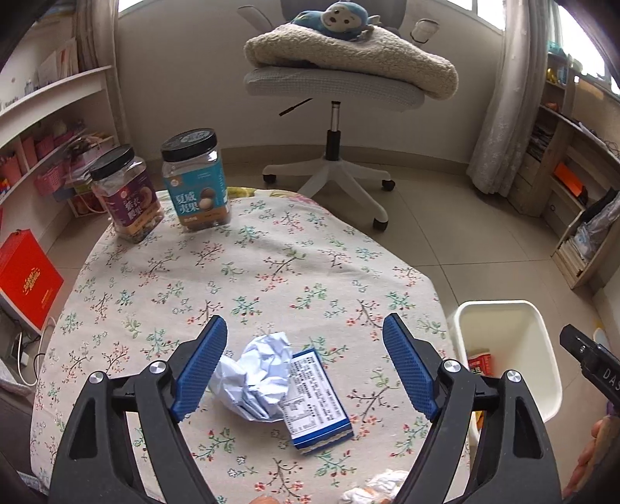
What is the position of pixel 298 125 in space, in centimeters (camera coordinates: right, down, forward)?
(-3.3, -66.9, 109.3)

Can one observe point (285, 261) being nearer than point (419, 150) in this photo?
Yes

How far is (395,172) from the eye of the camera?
3.828 ft

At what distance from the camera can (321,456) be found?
0.17 m

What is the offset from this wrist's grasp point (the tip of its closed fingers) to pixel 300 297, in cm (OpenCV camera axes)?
(-0.5, 1.8, 17.7)

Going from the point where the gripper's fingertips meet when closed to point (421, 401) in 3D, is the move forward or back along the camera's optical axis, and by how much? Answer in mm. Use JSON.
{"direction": "back", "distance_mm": 64}

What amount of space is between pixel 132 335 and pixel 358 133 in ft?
4.17

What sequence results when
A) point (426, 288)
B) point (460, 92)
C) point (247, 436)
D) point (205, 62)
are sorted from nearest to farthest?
1. point (247, 436)
2. point (426, 288)
3. point (205, 62)
4. point (460, 92)

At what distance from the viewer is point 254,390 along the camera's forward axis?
169mm

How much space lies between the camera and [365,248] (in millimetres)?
424

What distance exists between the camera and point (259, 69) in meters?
0.47

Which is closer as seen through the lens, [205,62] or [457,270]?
[457,270]

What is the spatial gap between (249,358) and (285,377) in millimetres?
43

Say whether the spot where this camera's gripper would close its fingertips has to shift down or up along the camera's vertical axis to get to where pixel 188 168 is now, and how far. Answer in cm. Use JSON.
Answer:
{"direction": "up", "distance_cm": 16.6}

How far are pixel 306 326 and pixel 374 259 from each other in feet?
0.59

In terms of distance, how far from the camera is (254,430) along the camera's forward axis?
0.19 meters

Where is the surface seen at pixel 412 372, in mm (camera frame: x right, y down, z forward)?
(41, 45, 78)

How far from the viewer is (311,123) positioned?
3.559 feet

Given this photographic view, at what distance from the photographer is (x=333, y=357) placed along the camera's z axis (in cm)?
25.0

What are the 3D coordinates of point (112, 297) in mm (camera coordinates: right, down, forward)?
(-308, 66, 286)

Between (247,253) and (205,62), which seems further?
(205,62)

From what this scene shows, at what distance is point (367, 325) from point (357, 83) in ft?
1.69

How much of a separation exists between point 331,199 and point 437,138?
831 millimetres

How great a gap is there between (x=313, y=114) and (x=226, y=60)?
1.736 feet

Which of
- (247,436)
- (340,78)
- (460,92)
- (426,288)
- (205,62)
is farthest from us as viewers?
(460,92)

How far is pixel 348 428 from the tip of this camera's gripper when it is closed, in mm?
144

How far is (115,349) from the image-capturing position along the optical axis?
230mm
